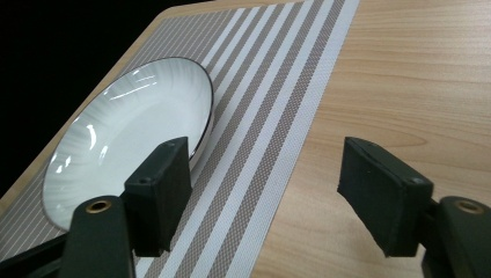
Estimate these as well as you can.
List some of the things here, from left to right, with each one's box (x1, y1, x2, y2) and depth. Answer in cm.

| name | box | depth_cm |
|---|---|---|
| striped placemat | [0, 0, 358, 277] | 24.0 |
| white oval plate | [43, 58, 213, 231] | 27.1 |

